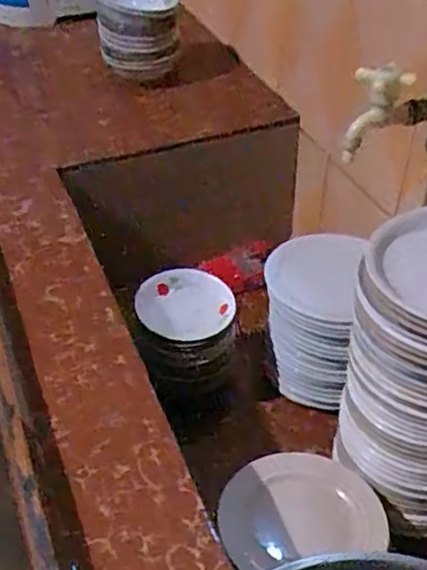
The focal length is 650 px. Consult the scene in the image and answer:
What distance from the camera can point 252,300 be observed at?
1.232 m

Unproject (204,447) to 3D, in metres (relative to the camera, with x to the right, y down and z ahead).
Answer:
(-0.015, 0.255, 1.003)

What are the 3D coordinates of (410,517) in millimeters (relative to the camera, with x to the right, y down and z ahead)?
(258, 303, 826)

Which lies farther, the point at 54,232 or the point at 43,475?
the point at 54,232

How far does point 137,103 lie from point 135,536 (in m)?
0.881

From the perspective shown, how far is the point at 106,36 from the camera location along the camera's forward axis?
1262mm

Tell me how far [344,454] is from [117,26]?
86.0cm

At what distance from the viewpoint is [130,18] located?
1.233 metres

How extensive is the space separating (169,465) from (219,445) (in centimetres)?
35.9

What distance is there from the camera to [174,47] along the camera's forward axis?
4.267 feet

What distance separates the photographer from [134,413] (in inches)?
27.95

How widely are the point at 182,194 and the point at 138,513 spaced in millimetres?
823

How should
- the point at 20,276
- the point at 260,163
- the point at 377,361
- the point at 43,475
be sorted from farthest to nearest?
1. the point at 260,163
2. the point at 20,276
3. the point at 377,361
4. the point at 43,475

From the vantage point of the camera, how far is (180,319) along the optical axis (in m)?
0.950

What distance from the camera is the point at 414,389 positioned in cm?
71.8

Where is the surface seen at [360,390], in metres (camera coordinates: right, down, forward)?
(0.179, 0.129, 0.788)

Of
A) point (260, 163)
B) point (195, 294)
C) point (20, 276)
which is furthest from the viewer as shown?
point (260, 163)

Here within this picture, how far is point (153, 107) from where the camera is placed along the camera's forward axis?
1.264m

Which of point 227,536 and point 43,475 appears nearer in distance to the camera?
point 43,475

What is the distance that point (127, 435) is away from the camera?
26.91 inches

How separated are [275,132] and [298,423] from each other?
0.550m

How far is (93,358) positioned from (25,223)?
0.943 feet

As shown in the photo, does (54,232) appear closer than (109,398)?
No
